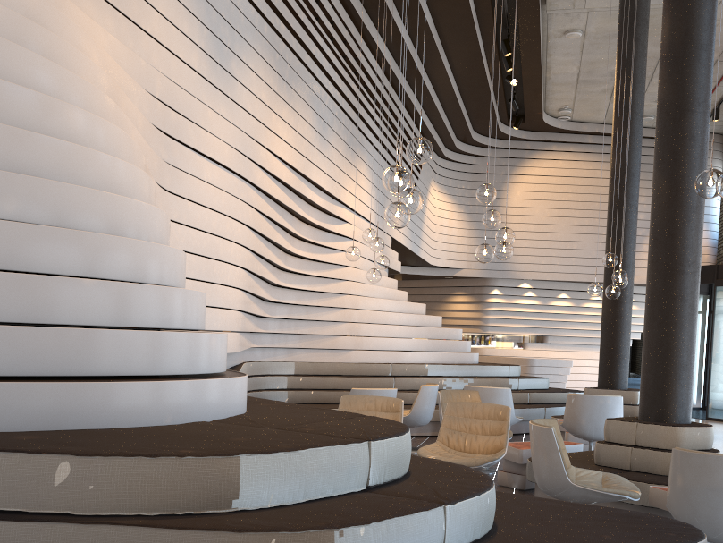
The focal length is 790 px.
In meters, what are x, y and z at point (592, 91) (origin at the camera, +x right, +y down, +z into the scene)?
(4.45, -3.42, 15.86)

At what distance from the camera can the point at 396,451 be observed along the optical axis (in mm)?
2802

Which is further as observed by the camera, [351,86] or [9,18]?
[351,86]

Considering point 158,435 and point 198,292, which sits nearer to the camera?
point 158,435

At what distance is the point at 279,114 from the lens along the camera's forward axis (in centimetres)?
746

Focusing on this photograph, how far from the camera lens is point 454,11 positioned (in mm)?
11446

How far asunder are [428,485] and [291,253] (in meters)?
6.44

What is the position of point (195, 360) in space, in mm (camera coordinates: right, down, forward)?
(-673, 361, 3167)

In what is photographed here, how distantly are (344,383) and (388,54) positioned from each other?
193 inches

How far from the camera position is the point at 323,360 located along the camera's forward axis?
1016cm

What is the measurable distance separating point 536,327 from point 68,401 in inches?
704

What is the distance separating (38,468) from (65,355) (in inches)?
26.8

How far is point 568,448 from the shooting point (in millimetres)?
6886

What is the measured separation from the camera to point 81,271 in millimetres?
2953

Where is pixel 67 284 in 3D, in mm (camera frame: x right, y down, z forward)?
(-1051, 46, 2834)

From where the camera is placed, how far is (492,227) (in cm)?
699

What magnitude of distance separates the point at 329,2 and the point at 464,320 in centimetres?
1082

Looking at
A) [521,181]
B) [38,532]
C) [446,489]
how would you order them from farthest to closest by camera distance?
[521,181]
[446,489]
[38,532]

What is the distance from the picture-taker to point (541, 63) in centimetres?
1385

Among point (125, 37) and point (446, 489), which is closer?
point (446, 489)

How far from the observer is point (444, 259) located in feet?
58.7

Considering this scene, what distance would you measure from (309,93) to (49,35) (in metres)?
4.98

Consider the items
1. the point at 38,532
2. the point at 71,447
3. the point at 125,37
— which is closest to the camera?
the point at 38,532
